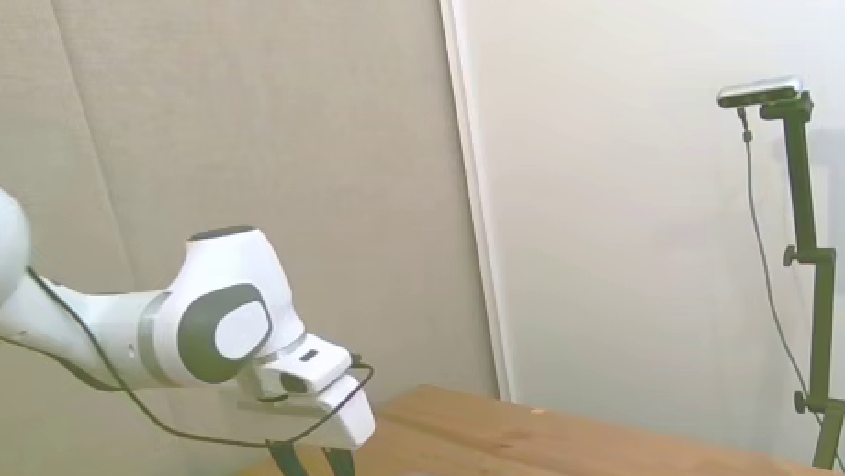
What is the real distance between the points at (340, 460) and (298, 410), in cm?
7.5
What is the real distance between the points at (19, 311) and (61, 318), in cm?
4.3
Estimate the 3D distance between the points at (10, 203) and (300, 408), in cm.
35.3
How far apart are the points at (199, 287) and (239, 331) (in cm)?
5.3
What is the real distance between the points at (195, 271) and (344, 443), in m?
0.231
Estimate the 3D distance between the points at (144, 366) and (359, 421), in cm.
21.2
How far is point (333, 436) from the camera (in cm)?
76.8
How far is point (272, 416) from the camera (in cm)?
80.5
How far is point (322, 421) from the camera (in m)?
0.766
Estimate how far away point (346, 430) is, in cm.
75.0
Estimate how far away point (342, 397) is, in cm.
75.0
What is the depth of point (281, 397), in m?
0.772
